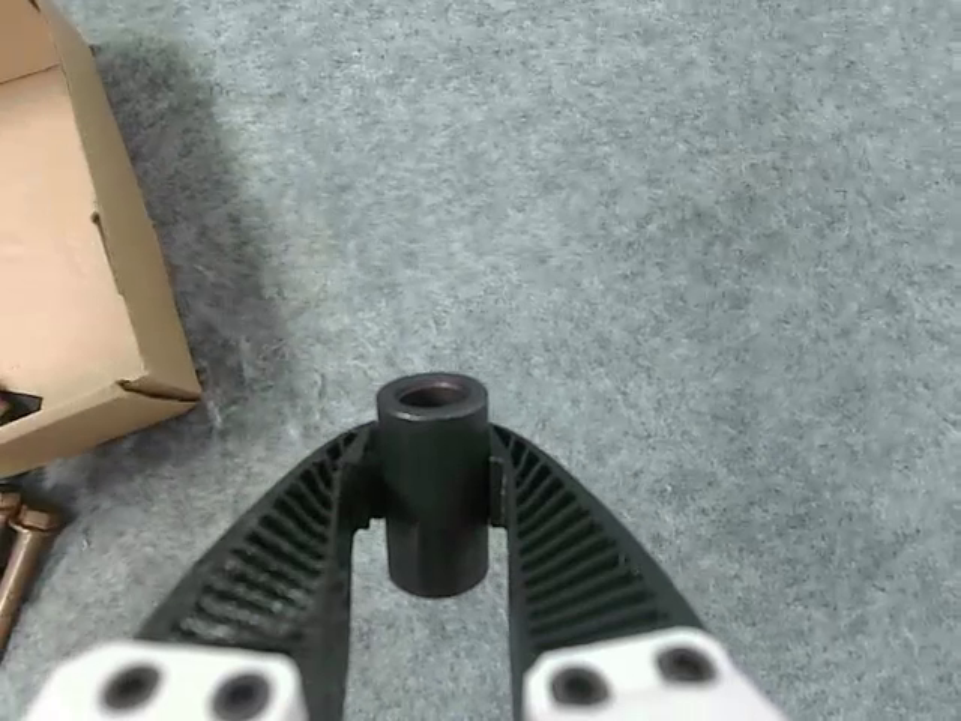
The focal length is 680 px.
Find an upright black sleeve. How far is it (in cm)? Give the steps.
Location: (434, 488)
Endpoints: (381, 486), (489, 484)
Size in the image = √((489 - 381)² + (486 - 484)²) = 108 px
Real size ≈ 2.0 cm
Distance from the camera = focal length · real size / size in the image = 680 · 2.0 / 108 = 12.6 cm
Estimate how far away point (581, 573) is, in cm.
9.6
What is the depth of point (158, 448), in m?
0.29
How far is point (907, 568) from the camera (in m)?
0.28
